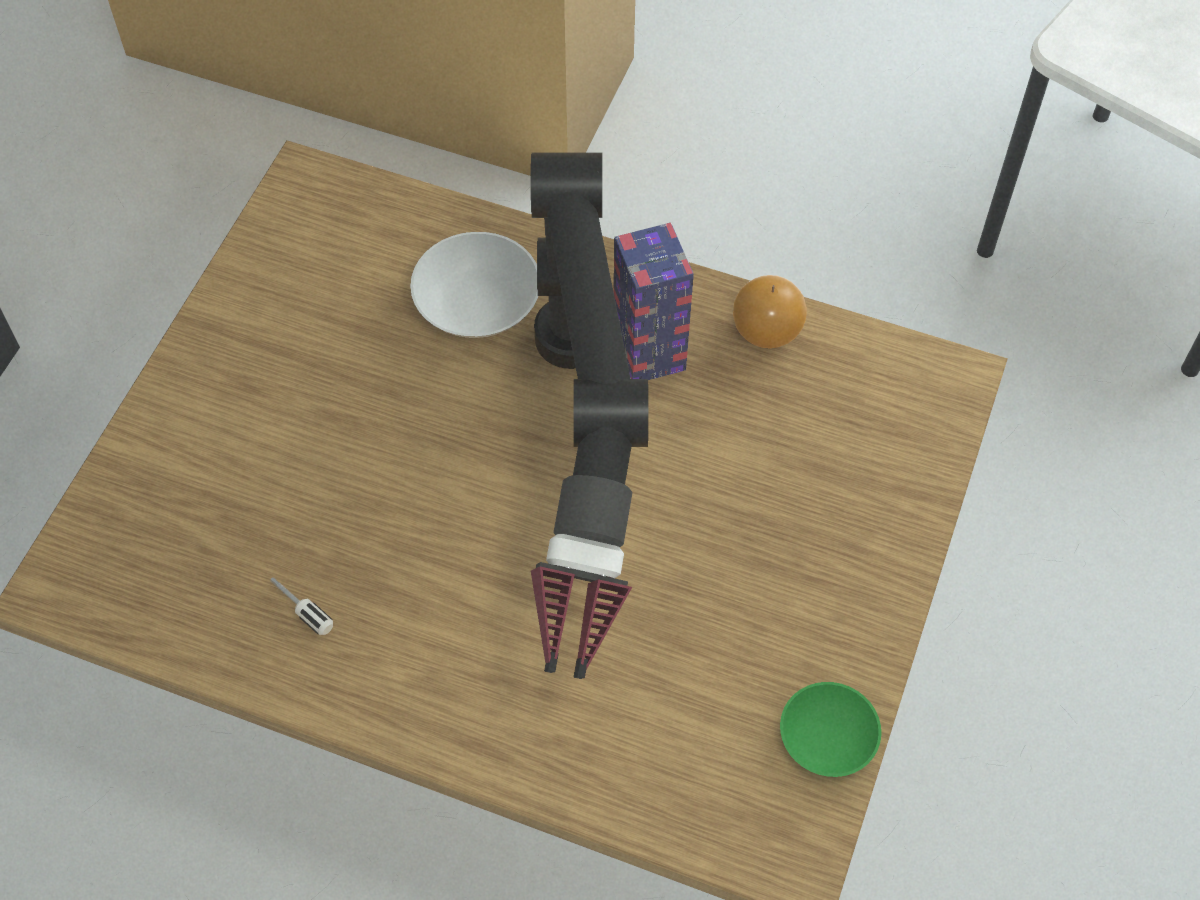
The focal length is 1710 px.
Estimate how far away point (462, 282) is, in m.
2.019
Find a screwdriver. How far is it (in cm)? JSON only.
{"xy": [308, 612], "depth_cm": 177.7}
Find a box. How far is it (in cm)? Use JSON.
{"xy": [653, 300], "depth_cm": 182.1}
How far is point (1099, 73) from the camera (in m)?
2.417
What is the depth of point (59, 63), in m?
3.047
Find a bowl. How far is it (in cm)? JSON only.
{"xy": [830, 729], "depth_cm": 172.8}
